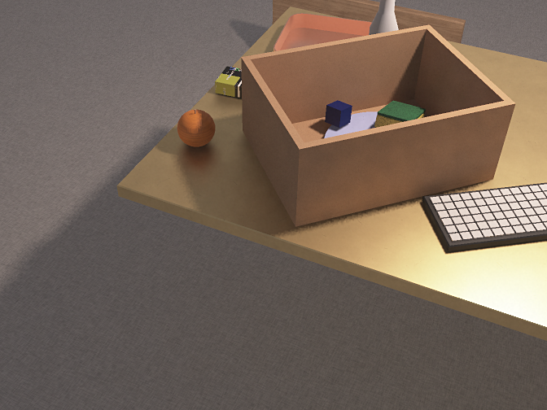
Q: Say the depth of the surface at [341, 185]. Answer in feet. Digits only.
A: 3.9
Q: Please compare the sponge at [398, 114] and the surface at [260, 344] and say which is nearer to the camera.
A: sponge at [398, 114]
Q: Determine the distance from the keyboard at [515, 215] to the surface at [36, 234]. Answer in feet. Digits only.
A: 5.0
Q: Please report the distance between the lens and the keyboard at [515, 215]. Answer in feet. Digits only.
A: 4.0
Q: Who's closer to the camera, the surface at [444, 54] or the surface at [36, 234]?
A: surface at [444, 54]
